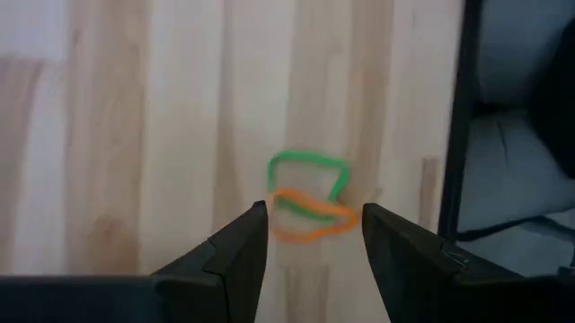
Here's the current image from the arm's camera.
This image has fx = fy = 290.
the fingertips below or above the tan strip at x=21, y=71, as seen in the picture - below
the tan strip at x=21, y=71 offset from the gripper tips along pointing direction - 7.2 centimeters
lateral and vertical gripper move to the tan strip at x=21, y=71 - 16.0 centimeters to the left / 4.9 centimeters up
